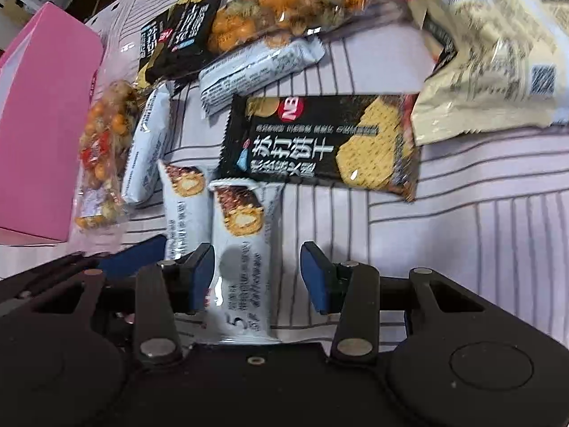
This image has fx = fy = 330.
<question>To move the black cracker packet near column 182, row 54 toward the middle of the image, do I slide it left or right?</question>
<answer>right</answer>
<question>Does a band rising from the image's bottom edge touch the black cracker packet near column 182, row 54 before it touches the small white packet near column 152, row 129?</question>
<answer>no</answer>
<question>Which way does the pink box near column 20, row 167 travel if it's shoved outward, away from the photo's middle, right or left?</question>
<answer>left</answer>
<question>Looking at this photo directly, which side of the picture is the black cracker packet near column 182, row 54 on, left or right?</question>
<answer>left</answer>
